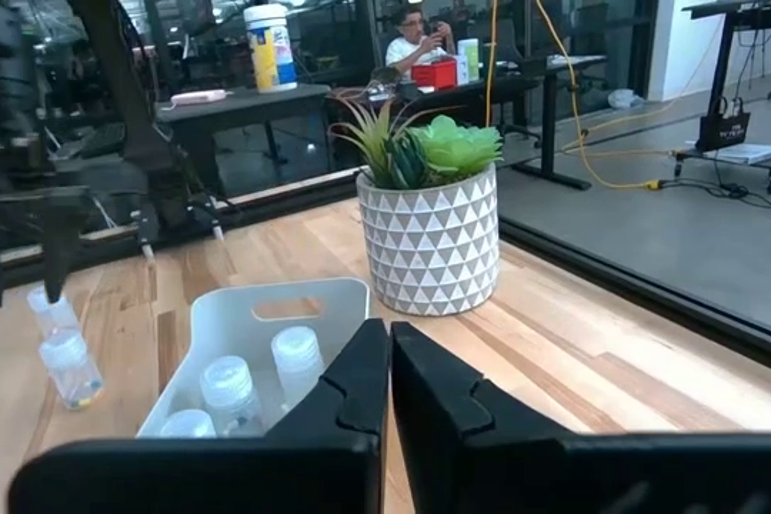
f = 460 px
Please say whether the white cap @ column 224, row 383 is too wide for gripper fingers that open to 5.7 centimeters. No
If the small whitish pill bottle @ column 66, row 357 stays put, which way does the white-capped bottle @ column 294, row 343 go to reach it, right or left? Left
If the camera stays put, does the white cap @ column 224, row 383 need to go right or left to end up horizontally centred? Right
